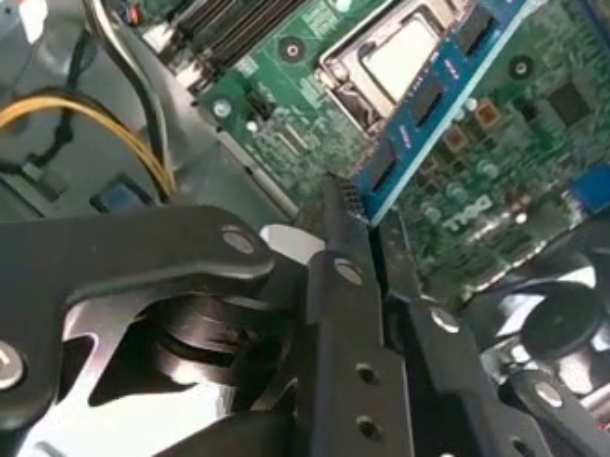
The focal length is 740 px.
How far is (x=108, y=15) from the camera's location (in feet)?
1.08

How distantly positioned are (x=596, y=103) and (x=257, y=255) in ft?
0.93

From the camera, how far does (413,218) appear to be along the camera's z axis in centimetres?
37.8

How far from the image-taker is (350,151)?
363mm

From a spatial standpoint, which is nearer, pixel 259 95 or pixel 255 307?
pixel 255 307

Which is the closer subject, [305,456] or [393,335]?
[305,456]

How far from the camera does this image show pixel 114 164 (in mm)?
375

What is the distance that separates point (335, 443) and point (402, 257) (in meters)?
0.07

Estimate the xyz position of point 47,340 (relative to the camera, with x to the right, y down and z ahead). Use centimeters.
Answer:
(-2.8, 1.2, 8.0)

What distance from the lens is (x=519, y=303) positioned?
0.33 meters

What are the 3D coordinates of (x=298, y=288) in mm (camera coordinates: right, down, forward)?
(-1, 10, 124)

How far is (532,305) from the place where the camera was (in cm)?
31.8

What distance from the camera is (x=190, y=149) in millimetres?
372

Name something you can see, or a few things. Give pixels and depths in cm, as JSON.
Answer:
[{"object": "green motherboard", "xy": [521, 134], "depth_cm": 36.0}, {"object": "ram", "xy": [475, 30], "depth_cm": 15.9}]

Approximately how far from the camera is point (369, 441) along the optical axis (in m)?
0.08

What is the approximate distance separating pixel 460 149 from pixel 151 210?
0.27 meters

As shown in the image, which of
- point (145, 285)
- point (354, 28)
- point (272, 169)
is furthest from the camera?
point (272, 169)

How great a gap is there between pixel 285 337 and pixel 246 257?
0.01 meters
